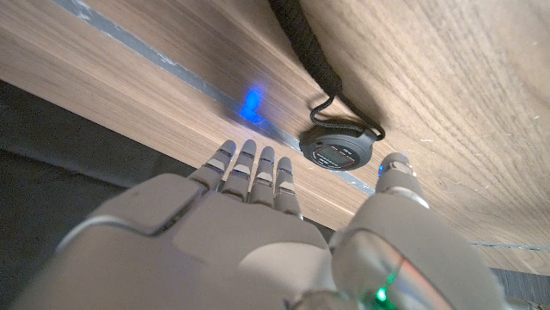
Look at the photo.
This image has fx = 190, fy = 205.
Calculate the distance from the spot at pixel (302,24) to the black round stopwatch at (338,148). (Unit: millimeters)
About 93 mm apart.
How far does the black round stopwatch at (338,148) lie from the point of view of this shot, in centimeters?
Estimated at 16.5 cm.
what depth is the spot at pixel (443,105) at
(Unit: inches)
Depth: 4.9 in.
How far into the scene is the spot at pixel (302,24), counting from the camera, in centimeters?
10.4 cm from the camera.
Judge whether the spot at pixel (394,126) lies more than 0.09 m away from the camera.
yes
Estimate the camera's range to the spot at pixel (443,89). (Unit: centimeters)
It's roughly 11.6 cm from the lens.
